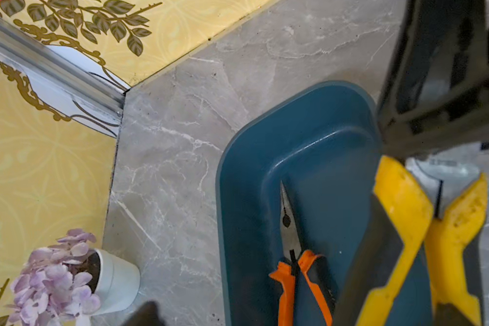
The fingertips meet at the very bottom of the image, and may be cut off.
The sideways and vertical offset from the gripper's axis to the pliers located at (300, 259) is 0.3 inches to the right and 5.3 inches down.
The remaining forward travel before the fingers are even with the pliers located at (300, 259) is 5.8 inches.
